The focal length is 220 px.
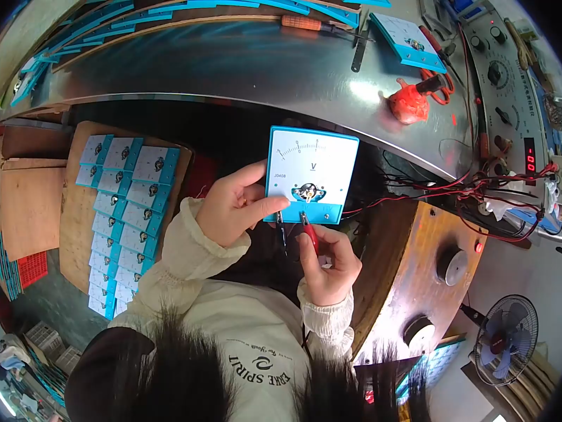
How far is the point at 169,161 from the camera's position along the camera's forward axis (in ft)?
1.54

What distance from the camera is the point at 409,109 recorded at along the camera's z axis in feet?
0.70

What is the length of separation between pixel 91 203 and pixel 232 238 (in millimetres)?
596

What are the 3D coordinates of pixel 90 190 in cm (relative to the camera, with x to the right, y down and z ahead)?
(-59.1, -7.4, 47.3)

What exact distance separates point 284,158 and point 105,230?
0.55 m

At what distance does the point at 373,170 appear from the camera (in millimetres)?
1044

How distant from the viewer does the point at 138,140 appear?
1.498 feet

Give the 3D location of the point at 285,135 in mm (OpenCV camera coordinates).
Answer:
(5, -76, 210)

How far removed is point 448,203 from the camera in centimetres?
96.9

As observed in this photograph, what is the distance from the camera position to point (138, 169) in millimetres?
446

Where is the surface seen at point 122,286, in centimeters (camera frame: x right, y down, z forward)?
(-46.3, 21.8, 47.6)

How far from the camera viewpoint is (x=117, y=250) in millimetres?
470

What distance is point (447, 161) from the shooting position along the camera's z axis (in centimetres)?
26.0

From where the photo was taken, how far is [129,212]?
1.507 feet

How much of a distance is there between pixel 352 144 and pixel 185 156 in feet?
1.40
